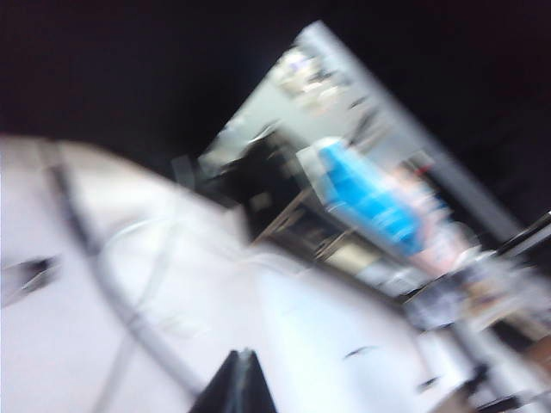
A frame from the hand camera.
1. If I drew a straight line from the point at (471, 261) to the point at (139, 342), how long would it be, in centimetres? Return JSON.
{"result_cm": 81.3}
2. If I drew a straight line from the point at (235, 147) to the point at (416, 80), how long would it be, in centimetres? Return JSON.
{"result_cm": 31.7}
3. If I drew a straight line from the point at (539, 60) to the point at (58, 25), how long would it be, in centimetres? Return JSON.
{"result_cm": 59.4}
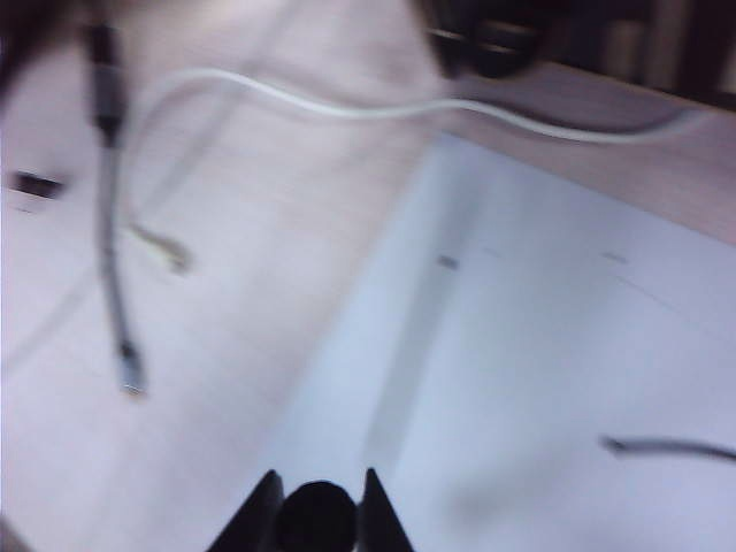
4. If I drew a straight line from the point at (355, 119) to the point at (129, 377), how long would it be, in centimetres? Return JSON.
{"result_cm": 20.3}
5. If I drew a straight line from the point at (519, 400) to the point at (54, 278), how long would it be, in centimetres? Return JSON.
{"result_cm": 31.7}
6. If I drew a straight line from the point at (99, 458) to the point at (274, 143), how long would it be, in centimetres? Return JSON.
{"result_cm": 21.7}
